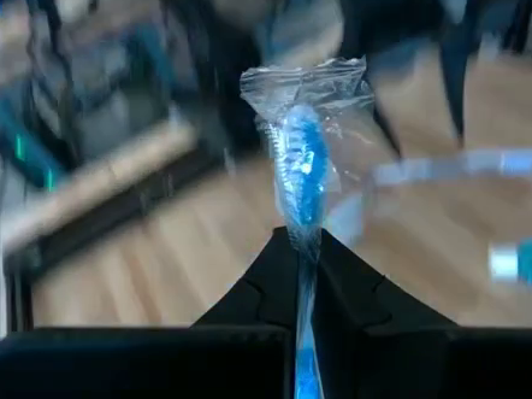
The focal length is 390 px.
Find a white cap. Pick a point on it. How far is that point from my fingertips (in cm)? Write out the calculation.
Where the fingertips would meet: pixel (303, 253), depth ≈ 11.0 cm
White cap: pixel (503, 254), depth ≈ 34.6 cm
Ahead = object depth − fingertip depth = 34.6 − 11.0 = 23.6 cm
Right of the fingertips ≈ 20.1 cm
Down from the fingertips ≈ 4.3 cm
Distance = √(ahead² + right² + down²) = √(23.6² + 20.1² + 4.3²) = 31.3 cm
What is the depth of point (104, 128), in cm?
224.5
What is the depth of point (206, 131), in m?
0.60
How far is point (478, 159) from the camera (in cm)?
45.5
